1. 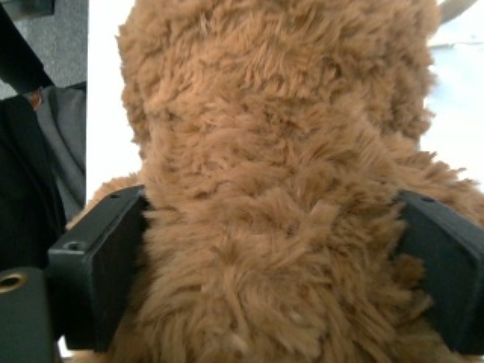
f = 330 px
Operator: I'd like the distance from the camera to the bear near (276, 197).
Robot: about 8.2 centimetres
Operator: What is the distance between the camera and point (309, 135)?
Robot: about 8.7 centimetres
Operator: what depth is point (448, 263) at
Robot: about 7.1 centimetres
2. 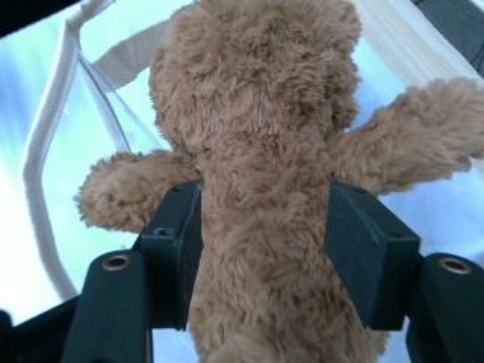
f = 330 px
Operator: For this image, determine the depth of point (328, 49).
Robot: about 17.9 centimetres
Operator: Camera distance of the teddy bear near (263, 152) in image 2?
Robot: about 16.8 centimetres
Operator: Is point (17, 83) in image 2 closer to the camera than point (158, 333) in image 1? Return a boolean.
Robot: false
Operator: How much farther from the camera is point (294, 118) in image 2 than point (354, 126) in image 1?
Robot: 8.5 centimetres
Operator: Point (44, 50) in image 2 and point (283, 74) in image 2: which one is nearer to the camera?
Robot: point (283, 74) in image 2
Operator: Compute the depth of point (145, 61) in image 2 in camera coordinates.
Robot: about 22.7 centimetres
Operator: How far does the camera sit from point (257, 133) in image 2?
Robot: about 17.1 centimetres
